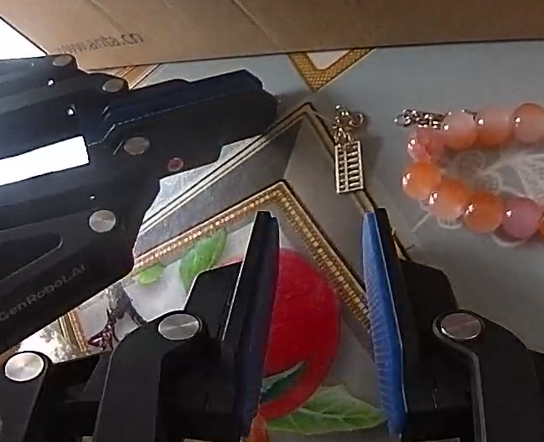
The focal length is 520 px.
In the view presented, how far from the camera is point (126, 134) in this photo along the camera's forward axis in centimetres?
16.6

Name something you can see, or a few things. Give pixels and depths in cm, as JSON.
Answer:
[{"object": "silver abacus-shaped charm", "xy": [349, 157], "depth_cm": 15.3}]

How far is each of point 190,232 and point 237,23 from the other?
77 millimetres

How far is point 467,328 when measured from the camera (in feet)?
0.26

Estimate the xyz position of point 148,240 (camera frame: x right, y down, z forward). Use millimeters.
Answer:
(-46, 8, 189)

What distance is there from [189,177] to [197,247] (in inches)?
1.20

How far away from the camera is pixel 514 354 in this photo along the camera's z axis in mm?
72

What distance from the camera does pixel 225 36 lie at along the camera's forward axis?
18.7 cm

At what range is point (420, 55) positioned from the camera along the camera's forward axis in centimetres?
15.3

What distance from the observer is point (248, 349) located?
84 millimetres

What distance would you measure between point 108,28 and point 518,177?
17.8 cm

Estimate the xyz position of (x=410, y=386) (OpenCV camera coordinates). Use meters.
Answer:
(0.020, 0.026, 0.074)

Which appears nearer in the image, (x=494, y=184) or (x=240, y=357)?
(x=240, y=357)

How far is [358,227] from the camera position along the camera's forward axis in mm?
145

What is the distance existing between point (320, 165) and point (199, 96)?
1.92 inches

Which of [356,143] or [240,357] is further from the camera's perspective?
[356,143]

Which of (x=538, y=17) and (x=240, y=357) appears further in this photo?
(x=538, y=17)

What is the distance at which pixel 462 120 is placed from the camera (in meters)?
0.13
